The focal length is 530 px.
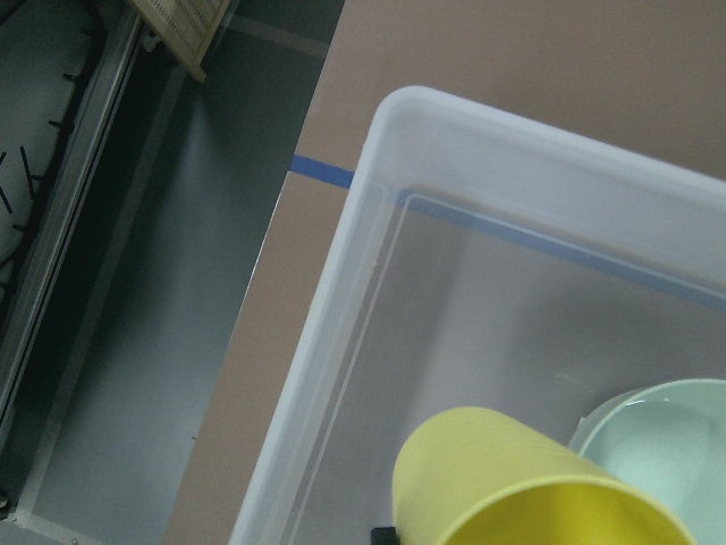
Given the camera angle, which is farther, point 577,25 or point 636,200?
point 577,25

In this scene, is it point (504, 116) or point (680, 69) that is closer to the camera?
point (504, 116)

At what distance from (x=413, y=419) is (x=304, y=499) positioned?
0.071 metres

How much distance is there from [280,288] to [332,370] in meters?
0.052

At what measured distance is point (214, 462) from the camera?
0.283 metres

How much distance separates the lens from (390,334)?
281 millimetres

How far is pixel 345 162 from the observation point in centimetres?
28.7

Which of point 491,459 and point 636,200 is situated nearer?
point 491,459

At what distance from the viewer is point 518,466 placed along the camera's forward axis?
14.3 centimetres

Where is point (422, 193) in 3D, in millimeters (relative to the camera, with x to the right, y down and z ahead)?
(32, -44, 283)

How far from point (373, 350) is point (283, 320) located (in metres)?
0.051

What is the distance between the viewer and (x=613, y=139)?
0.281 m

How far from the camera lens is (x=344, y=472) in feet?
0.914

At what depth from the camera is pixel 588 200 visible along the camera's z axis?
0.240 m

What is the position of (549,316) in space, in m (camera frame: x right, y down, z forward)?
(0.098, 0.021, 0.277)

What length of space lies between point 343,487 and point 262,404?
61 mm

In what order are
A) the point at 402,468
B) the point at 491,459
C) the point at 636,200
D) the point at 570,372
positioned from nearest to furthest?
the point at 491,459 → the point at 402,468 → the point at 636,200 → the point at 570,372

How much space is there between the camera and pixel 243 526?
6.91 inches

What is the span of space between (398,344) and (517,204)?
0.097 m

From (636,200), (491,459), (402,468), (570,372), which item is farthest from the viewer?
(570,372)

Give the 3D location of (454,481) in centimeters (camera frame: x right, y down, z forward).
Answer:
(2.5, 5.6, 14.4)

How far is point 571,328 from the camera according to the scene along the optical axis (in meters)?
0.276

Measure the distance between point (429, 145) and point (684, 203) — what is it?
105 millimetres
